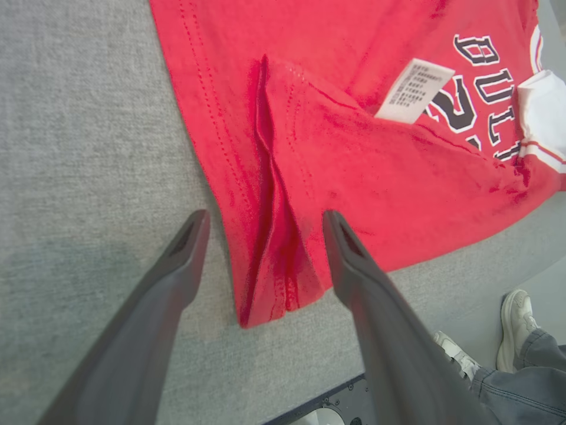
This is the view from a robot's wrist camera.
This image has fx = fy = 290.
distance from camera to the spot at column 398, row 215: 0.181 metres.
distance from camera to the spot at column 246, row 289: 0.128 metres.
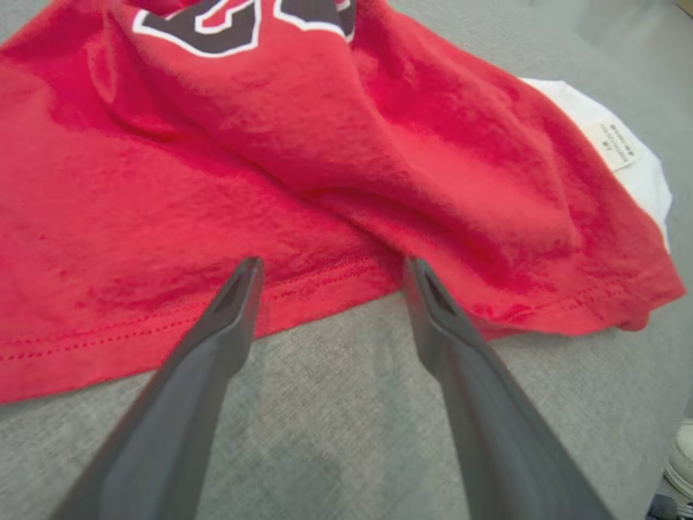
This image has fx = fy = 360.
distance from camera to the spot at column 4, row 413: 0.082 metres.
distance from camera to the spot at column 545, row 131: 0.147 metres.
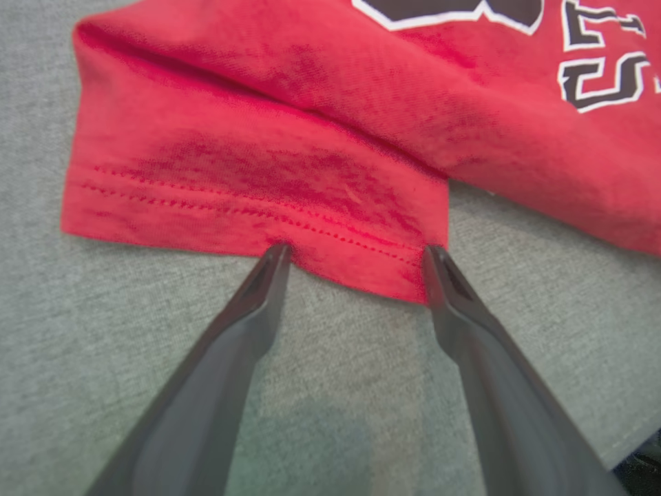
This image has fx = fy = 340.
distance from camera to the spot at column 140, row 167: 0.088 metres.
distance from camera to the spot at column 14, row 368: 0.082 metres.
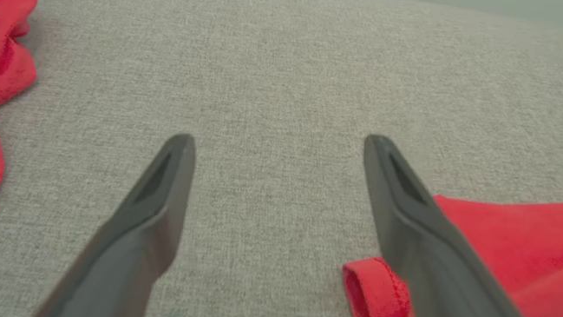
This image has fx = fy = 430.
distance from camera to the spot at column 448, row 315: 0.069 metres.
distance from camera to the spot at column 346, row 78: 0.253 metres.
